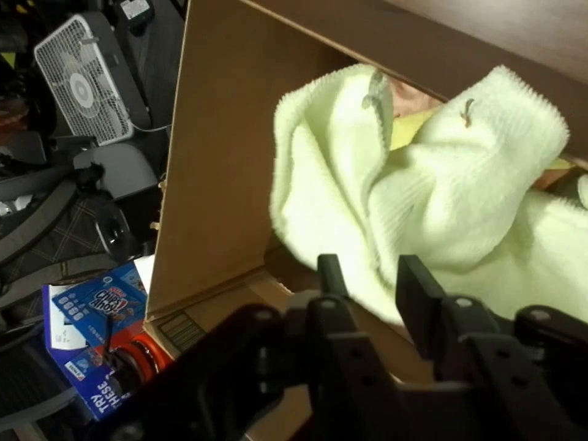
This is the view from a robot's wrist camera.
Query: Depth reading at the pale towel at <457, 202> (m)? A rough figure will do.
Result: 0.18
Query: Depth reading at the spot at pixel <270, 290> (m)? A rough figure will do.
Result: 0.57
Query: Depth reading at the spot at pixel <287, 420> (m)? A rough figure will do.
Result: 0.44
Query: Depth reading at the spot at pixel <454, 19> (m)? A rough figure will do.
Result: 0.46
